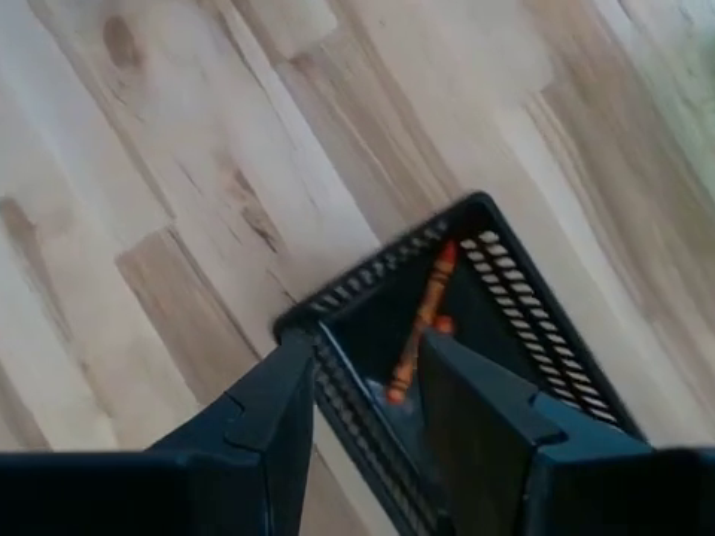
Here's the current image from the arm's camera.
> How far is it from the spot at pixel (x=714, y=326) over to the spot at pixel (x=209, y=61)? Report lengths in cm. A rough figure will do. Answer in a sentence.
The Euclidean distance from the spot at pixel (x=714, y=326) to the spot at pixel (x=209, y=61) measures 31 cm.
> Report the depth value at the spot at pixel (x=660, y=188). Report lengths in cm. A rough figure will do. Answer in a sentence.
The estimated depth of the spot at pixel (x=660, y=188) from the camera is 27 cm.
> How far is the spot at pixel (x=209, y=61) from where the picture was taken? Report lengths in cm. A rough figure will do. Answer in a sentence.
The spot at pixel (x=209, y=61) sits 26 cm from the camera.
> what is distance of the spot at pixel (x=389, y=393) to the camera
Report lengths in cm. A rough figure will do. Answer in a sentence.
The spot at pixel (x=389, y=393) sits 26 cm from the camera.
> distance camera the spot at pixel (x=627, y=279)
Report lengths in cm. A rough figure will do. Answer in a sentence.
The spot at pixel (x=627, y=279) lies at roughly 27 cm from the camera.
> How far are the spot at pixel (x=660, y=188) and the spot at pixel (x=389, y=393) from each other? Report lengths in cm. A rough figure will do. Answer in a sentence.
The distance from the spot at pixel (x=660, y=188) to the spot at pixel (x=389, y=393) is 18 cm.
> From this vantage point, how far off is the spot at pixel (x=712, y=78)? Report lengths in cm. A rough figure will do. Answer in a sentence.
The spot at pixel (x=712, y=78) sits 27 cm from the camera.
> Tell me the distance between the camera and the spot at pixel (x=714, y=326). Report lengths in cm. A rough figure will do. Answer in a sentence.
The spot at pixel (x=714, y=326) appears at a camera distance of 27 cm.
